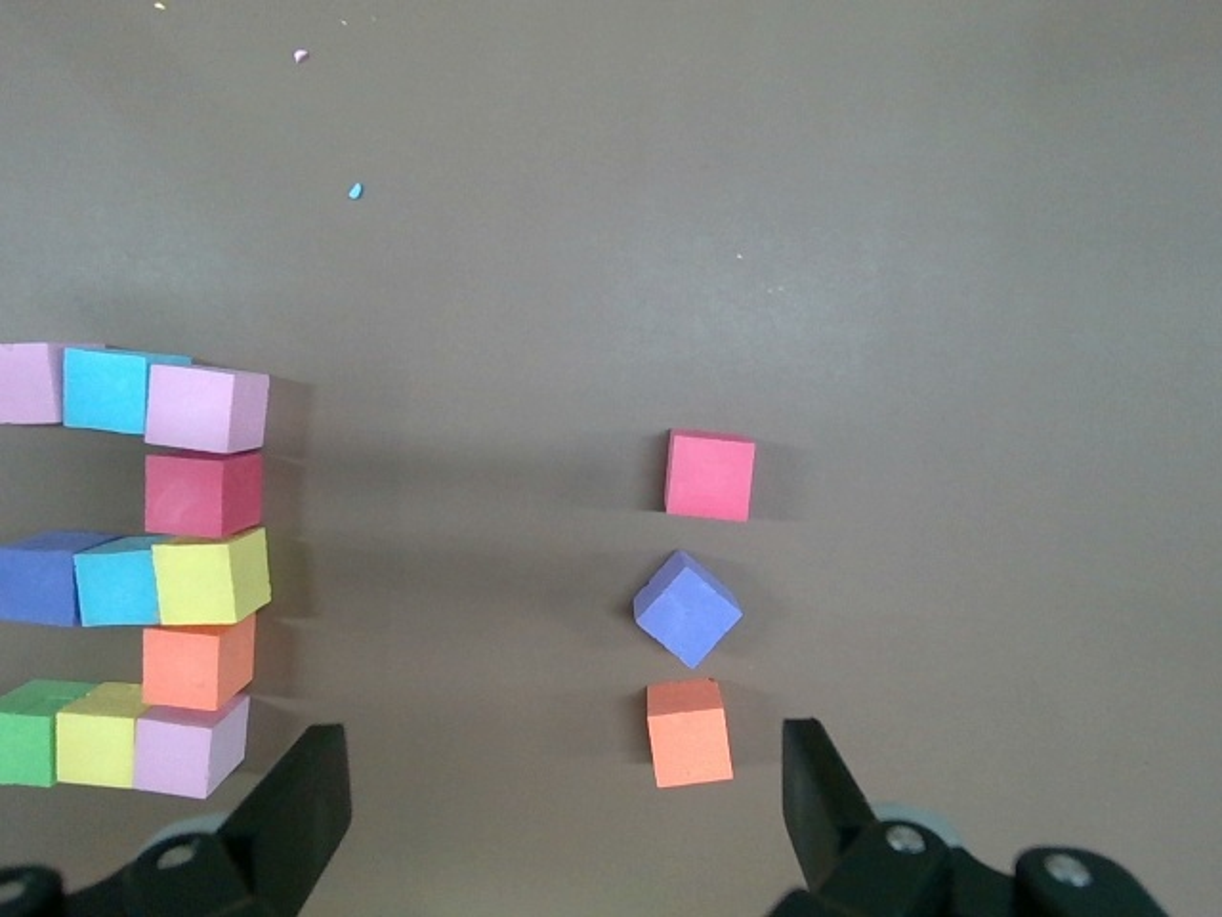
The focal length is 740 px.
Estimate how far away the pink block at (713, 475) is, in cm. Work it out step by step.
Physical span ≈ 6.1 cm
Opposite edges: (667, 471), (750, 479)
Span in pixels = sqrt((750 - 667)^2 + (479 - 471)^2) = 83 px
Depth = focal length * physical span / span in pixels = 740 * 6.1 / 83 = 54.4 cm
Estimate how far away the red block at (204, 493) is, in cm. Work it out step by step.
Physical span ≈ 6.2 cm
Opposite edges: (204, 453), (204, 535)
Span in pixels = 535 - 453 = 82 px
Depth = focal length * physical span / span in pixels = 740 * 6.2 / 82 = 56.0 cm
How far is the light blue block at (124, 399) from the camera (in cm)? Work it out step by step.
Physical span ≈ 6.1 cm
Opposite edges: (121, 433), (129, 351)
Span in pixels = sqrt((129 - 121)^2 + (433 - 351)^2) = 82 px
Depth = focal length * physical span / span in pixels = 740 * 6.1 / 82 = 55.0 cm
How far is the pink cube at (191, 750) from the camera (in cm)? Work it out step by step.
Physical span ≈ 6.7 cm
Opposite edges: (189, 797), (193, 711)
Span in pixels = sqrt((193 - 189)^2 + (797 - 711)^2) = 86 px
Depth = focal length * physical span / span in pixels = 740 * 6.7 / 86 = 57.7 cm
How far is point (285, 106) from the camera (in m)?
0.569
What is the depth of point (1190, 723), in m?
0.618
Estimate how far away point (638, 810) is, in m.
0.639
